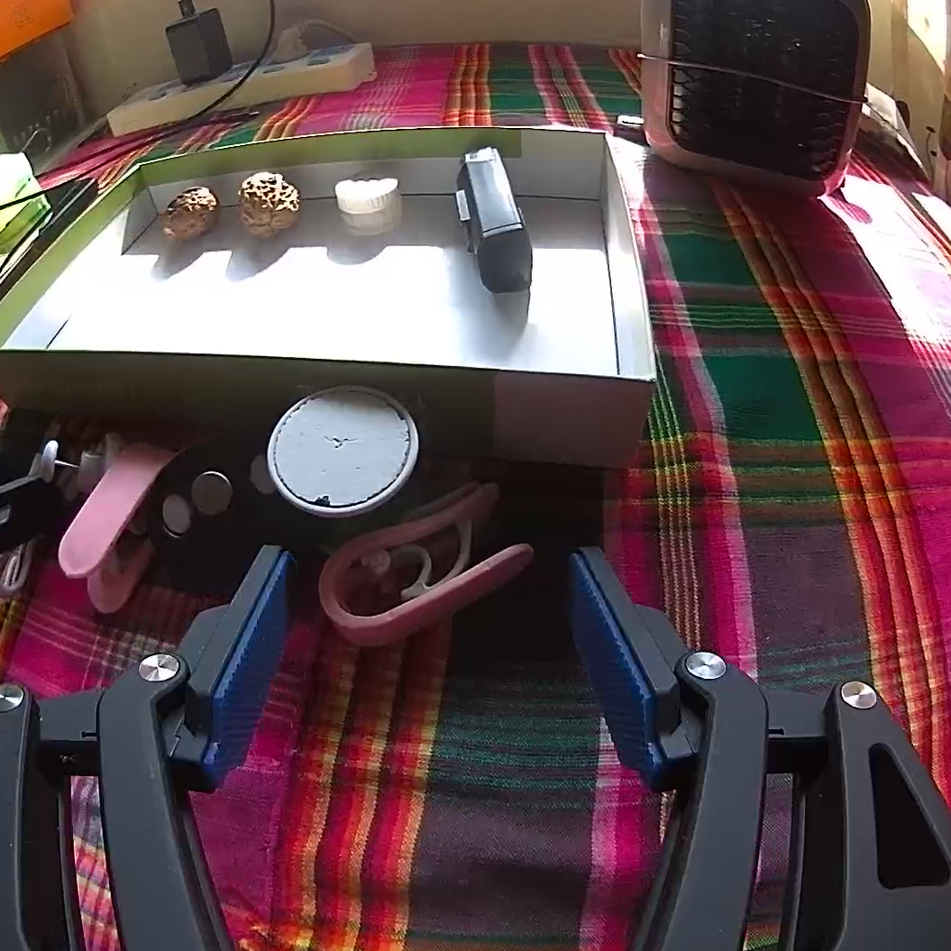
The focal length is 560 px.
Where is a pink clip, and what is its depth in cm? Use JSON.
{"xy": [427, 603], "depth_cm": 11.2}
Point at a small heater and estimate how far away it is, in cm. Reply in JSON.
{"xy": [753, 34], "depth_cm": 17.4}
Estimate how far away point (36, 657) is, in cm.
12.3
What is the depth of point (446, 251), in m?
0.21
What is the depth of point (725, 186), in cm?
23.8
